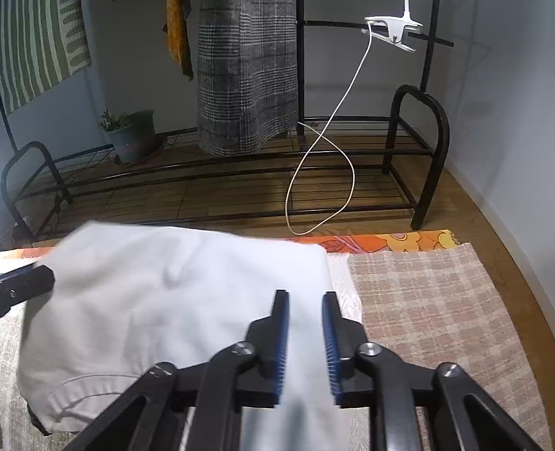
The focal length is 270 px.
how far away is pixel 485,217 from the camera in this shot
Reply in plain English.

Depth: 73.9 cm.

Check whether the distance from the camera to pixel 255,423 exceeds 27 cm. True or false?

false

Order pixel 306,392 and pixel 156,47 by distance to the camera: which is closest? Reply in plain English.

I'd say pixel 306,392.

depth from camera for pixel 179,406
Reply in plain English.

Pixel 179,406 sits about 6.3 cm away.

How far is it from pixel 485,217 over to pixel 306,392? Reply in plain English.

Around 94.6 cm, point to point.

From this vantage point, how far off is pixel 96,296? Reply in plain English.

The depth is 17.9 cm.

